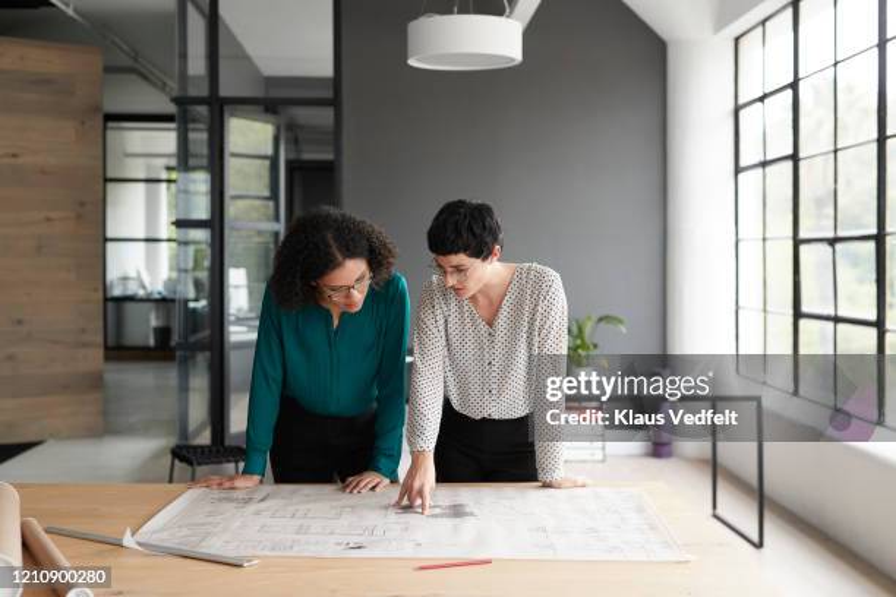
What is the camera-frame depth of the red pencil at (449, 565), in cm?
178.8
